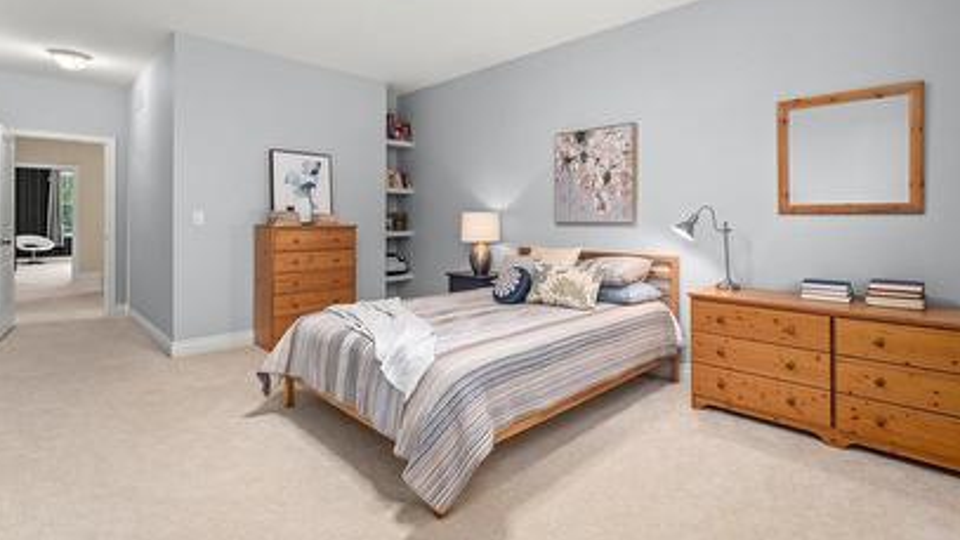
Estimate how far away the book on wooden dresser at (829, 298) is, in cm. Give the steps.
Endpoints: (800, 295), (851, 300)
True size ≈ 28.5 cm
Size in the image = sqrt((851 - 800)^2 + (300 - 295)^2) = 51 px
Focal length ≈ 490 px
Distance from the camera = focal length * true size / size in the image = 490 * 28.5 / 51 = 273.8 cm
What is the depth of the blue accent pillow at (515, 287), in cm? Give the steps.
Endpoints: (493, 284), (532, 284)
True size ≈ 28.3 cm
Size in the image = 532 - 493 = 39 px
Distance from the camera = focal length * true size / size in the image = 490 * 28.3 / 39 = 355.6 cm
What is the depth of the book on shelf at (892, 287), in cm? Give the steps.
Endpoints: (866, 285), (925, 288)
True size ≈ 30.4 cm
Size in the image = sqrt((925 - 866)^2 + (288 - 285)^2) = 59 px
Distance from the camera = focal length * true size / size in the image = 490 * 30.4 / 59 = 252.5 cm
